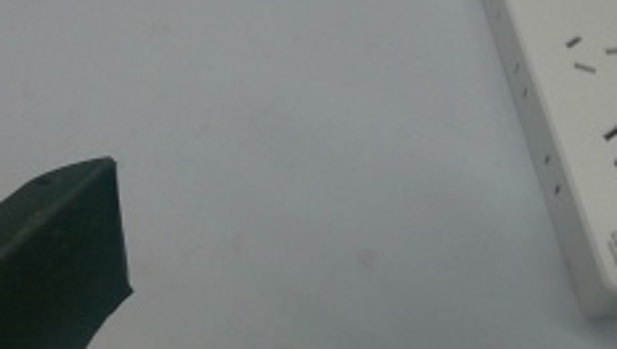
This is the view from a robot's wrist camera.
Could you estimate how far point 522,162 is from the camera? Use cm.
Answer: about 22.1 cm
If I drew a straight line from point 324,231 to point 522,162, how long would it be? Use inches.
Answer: about 3.2 in
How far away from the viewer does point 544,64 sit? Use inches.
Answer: about 8.4 in
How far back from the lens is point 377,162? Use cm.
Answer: about 22.7 cm
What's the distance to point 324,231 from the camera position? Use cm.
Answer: about 21.5 cm
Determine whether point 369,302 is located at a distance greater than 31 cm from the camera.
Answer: no
